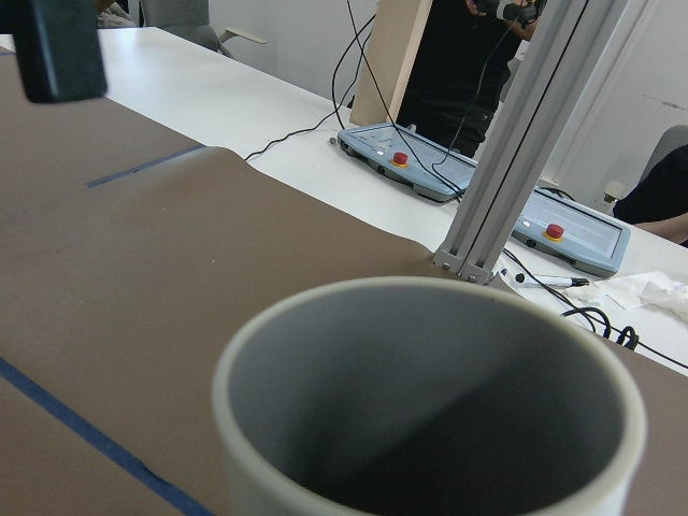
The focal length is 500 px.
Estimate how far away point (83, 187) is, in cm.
55.4
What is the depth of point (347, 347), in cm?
13.9
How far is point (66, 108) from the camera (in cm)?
70.8
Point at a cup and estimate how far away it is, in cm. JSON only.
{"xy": [392, 397], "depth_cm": 14.8}
